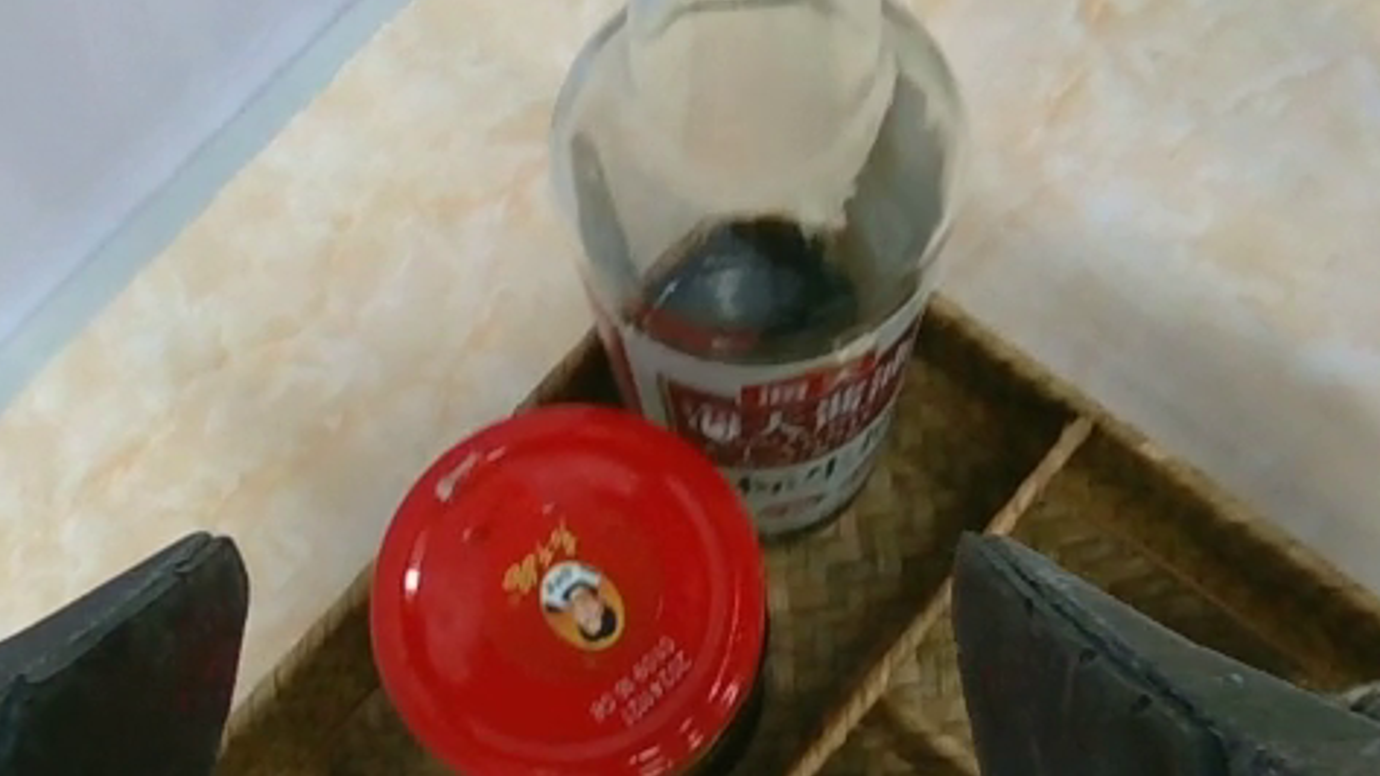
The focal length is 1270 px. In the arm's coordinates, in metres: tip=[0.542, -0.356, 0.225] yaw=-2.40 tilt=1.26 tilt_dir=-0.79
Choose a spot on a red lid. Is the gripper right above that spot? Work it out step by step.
Red lid: pixel (567, 567)
Where the gripper would land: (643, 664)
Offset right in the image: about -0.012 m
Offset up in the image: about 0.016 m
Image right, in the arm's axes = (cos(yaw), sin(yaw)) = (cos(-2.40), sin(-2.40)) = (-0.737, -0.675)
Image up, in the arm's axes = (-sin(yaw), cos(yaw)) = (0.675, -0.737)
Move = offset right * image right + offset up * image up = -0.012 * (-0.737, -0.675) + 0.016 * (0.675, -0.737) = (0.020, -0.004) m
Goal = tip + move = (0.542, -0.356) + (0.020, -0.004) = (0.562, -0.360) m
Distance to move = sqrt(0.020^2 + (-0.004)^2) = 0.02040 m
Lined up (within 0.02 m)? 0.02040 >= 0.02, so no
